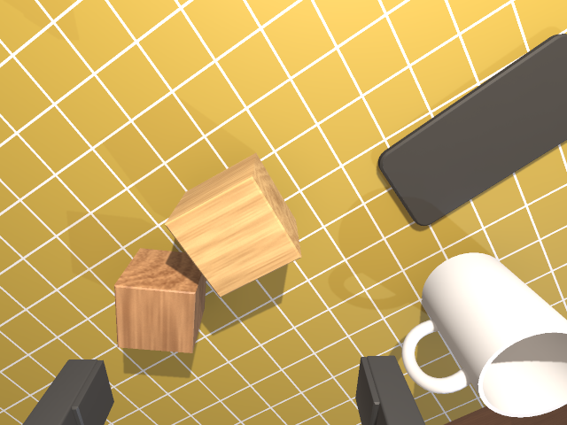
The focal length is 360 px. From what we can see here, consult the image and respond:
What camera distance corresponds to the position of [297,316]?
1.041 feet

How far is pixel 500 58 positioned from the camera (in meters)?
0.242

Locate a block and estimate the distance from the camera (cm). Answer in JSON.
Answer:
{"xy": [236, 227], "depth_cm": 21.6}

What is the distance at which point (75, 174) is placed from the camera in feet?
0.861

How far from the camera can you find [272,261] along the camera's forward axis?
22.6 centimetres

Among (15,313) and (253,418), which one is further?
(253,418)

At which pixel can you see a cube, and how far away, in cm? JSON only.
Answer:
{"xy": [159, 302], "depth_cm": 24.4}

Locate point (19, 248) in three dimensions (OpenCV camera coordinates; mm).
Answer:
(-207, 28, 283)

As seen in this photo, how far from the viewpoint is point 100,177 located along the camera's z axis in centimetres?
26.4

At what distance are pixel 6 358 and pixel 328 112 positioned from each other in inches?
13.85

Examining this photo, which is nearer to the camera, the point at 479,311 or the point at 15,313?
the point at 479,311

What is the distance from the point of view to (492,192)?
10.96 inches

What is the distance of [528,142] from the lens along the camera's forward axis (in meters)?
0.256

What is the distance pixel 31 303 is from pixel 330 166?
27.2 centimetres

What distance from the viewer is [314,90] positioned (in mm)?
245

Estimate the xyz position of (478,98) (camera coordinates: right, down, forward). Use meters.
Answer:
(0.131, -0.076, 0.243)

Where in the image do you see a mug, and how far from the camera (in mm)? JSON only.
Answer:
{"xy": [486, 327], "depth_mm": 233}

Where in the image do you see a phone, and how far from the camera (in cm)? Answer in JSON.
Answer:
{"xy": [482, 135], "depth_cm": 25.3}

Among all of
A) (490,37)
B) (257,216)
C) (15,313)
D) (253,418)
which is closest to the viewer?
(257,216)

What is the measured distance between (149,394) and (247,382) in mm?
95

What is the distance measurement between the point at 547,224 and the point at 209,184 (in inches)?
10.52
